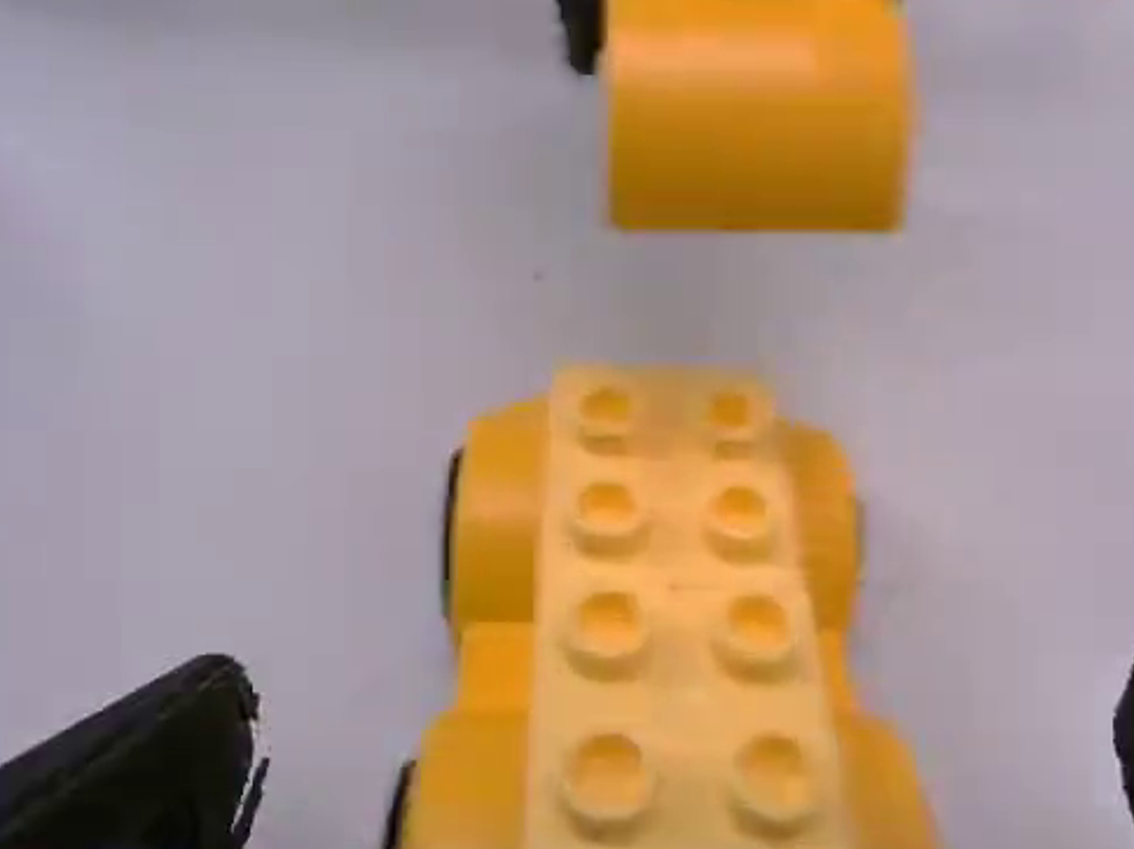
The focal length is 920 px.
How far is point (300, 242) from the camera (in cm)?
20.9
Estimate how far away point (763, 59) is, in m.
0.09
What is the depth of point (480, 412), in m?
0.18
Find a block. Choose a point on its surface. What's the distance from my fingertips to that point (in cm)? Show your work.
Where the fingertips would meet: at (692, 703), depth ≈ 9.5 cm
Block: at (751, 99), depth ≈ 9.3 cm
Ahead = object depth - fingertip depth = 9.3 - 9.5 = -0.2 cm
Right of the fingertips ≈ 0.6 cm
Down from the fingertips ≈ -6.2 cm
Total distance = √(ahead² + right² + down²) = √((-0.2)² + 0.6² + (-6.2)²) = 6.2 cm
